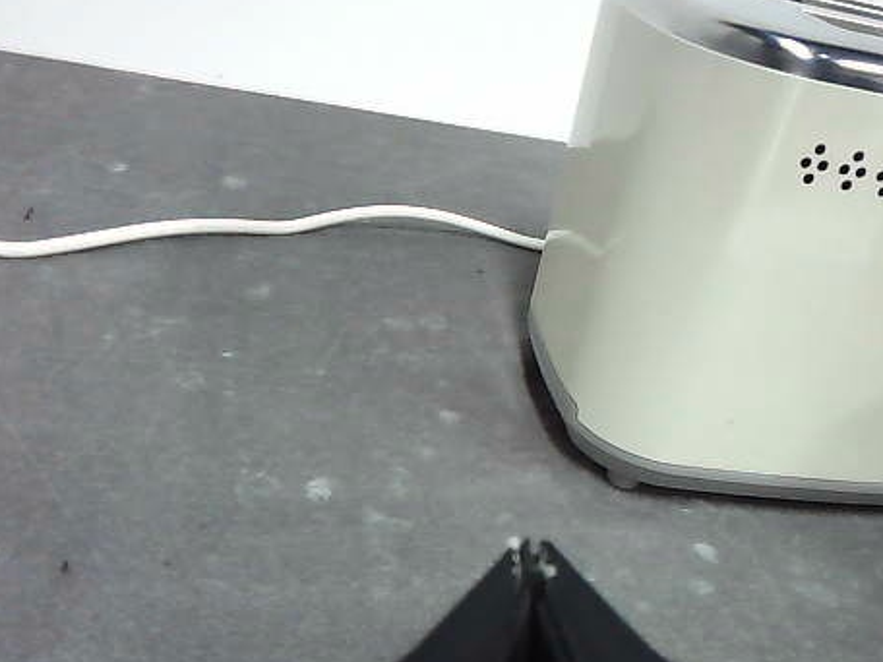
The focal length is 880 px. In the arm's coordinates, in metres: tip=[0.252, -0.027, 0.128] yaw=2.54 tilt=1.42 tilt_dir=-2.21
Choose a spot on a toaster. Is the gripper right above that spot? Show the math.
Toaster: at (827, 297)
Where the gripper would land: below the image
Gap right in the image: about 0.108 m
Gap up in the image: about 0.178 m
Image right, in the arm's axes = (cos(yaw), sin(yaw)) = (cos(2.54), sin(2.54)) = (-0.824, 0.566)
Image up, in the arm's axes = (-sin(yaw), cos(yaw)) = (-0.566, -0.824)
Move = gap right * image right + gap up * image up = 0.108 * (-0.824, 0.566) + 0.178 * (-0.566, -0.824) = (-0.190, -0.086) m
Target = tip + move = (0.252, -0.027) + (-0.190, -0.086) = (0.062, -0.113) m
Distance to move = sqrt((-0.190)^2 + (-0.086)^2) = 0.209 m
Lined up (within 0.02 m)? 0.209 >= 0.02, so no
